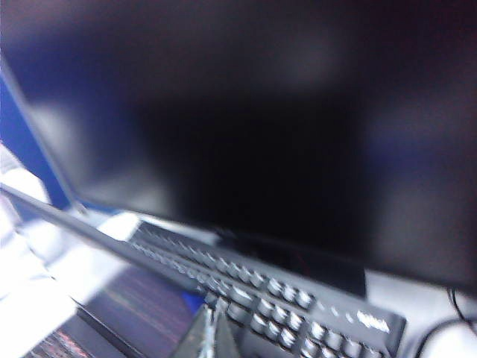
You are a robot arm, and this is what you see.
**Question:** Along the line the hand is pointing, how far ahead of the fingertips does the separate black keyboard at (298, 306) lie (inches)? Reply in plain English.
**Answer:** 7.5 inches from the fingertips.

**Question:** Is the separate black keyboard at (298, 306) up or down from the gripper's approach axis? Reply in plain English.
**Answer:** It's down in the gripper's frame.

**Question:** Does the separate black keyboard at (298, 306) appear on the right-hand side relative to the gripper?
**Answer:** yep

